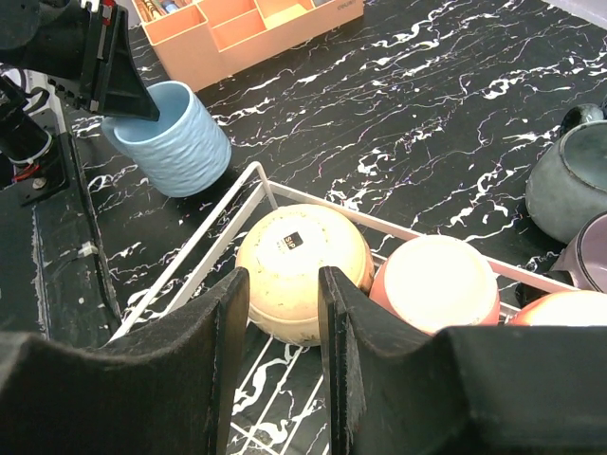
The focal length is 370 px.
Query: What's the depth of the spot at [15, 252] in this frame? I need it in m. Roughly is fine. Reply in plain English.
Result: The spot at [15, 252] sits 0.47 metres from the camera.
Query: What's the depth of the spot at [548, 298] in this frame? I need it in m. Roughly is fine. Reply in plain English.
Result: The spot at [548, 298] sits 0.20 metres from the camera.
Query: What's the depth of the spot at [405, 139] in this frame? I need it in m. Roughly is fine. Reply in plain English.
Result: The spot at [405, 139] sits 0.45 metres from the camera.
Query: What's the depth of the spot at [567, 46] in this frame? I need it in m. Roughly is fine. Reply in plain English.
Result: The spot at [567, 46] sits 0.48 metres from the camera.
